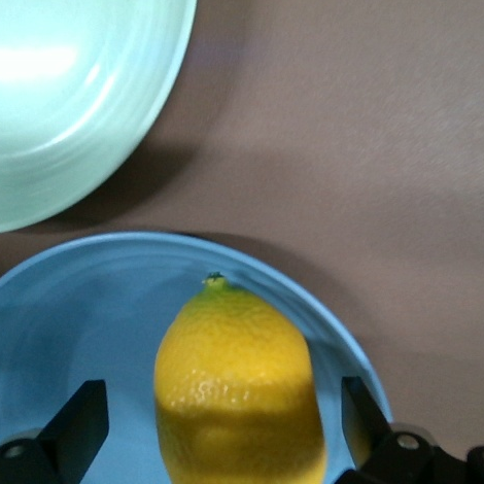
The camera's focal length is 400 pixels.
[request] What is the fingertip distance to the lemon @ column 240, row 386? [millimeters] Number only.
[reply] 41
